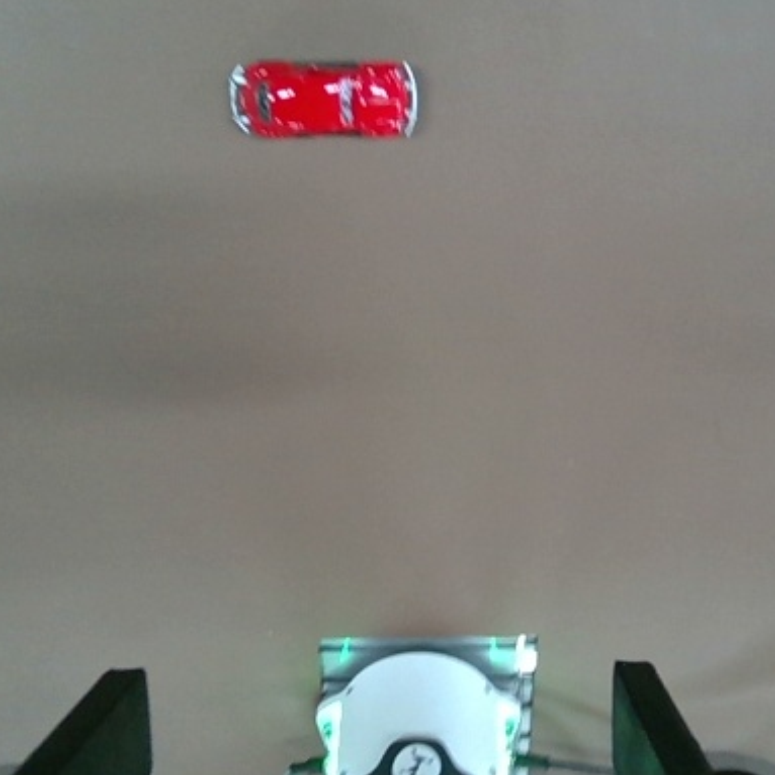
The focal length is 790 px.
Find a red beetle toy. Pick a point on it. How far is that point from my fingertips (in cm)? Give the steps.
Where the fingertips would meet: at (386, 679), depth: about 16.4 cm
Red beetle toy: at (324, 102), depth: about 48.9 cm
Forward = object depth - fingertip depth = 48.9 - 16.4 = 32.5 cm
Right of the fingertips: about -5.9 cm
Down from the fingertips: about -23.8 cm
Distance = sqrt(forward^2 + right^2 + down^2) = sqrt(32.5^2 + (-5.9)^2 + (-23.8)^2) = 40.7 cm
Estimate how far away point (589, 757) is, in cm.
77.8
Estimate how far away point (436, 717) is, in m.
0.660
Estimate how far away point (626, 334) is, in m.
0.583
